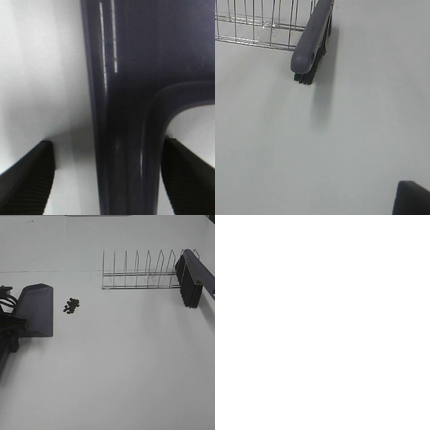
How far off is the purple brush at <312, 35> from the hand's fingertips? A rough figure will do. 37 cm
